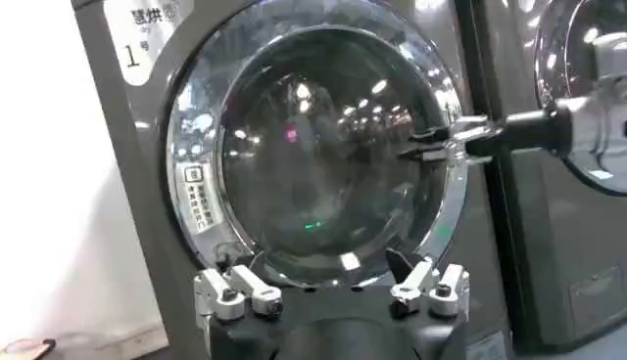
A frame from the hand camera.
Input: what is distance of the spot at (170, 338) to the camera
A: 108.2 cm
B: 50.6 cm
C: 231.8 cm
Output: B
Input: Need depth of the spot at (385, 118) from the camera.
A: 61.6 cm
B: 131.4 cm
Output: A
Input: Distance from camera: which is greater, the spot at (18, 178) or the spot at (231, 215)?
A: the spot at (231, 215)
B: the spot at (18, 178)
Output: B
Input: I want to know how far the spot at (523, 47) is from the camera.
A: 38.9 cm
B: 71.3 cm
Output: B
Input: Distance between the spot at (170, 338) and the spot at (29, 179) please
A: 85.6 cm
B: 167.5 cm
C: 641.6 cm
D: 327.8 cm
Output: A
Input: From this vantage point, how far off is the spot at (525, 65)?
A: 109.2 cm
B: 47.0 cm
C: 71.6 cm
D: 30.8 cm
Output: C
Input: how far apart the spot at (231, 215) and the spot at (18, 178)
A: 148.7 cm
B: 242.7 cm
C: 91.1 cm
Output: C
